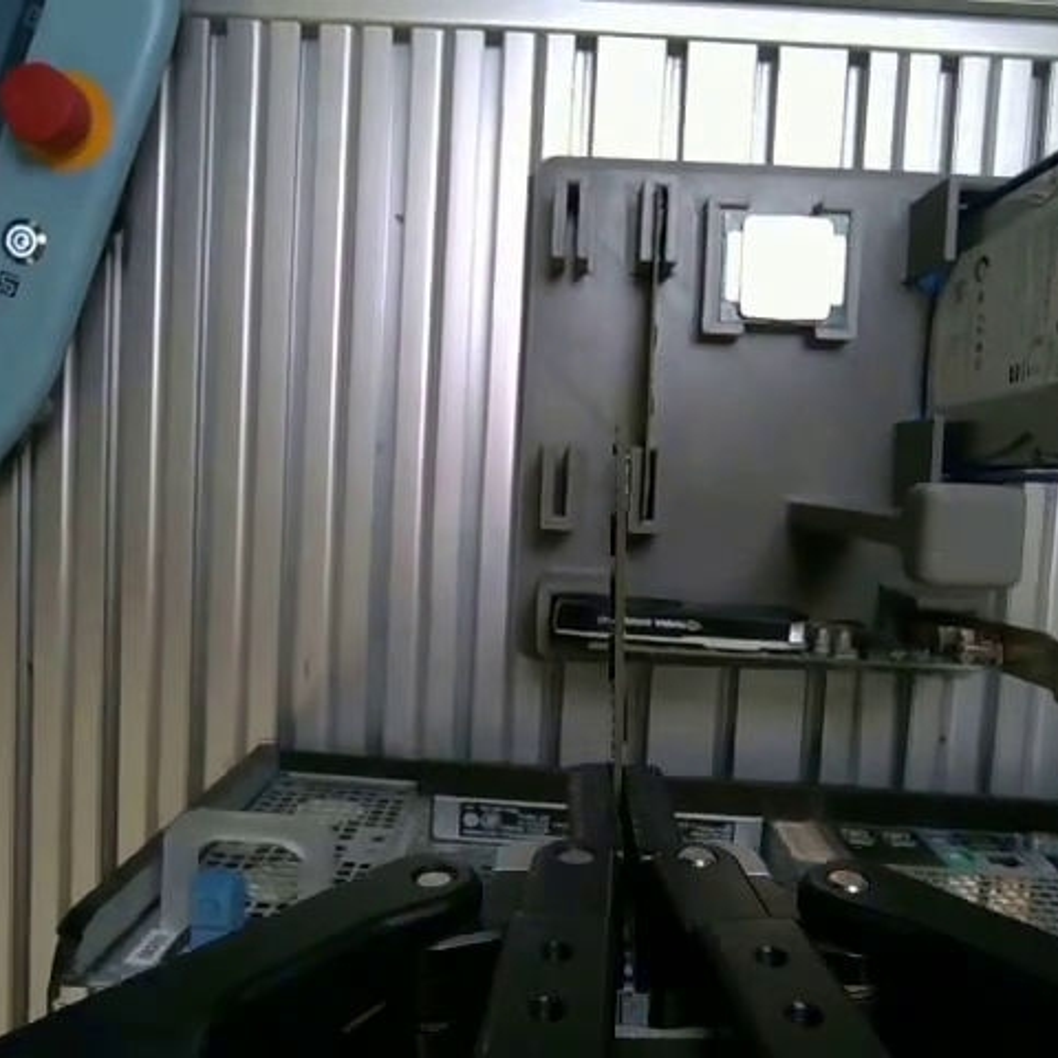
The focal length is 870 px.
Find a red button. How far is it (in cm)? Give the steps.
Pixel: (42, 104)
Edges: (26, 143), (62, 72)
Size in pixels = sqrt((62 - 26)^2 + (143 - 72)^2) = 80 px
True size ≈ 2.9 cm
Depth = focal length * true size / size in pixels = 870 * 2.9 / 80 = 31.5 cm
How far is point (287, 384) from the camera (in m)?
0.38
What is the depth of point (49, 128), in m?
0.32
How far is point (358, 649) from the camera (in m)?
0.39
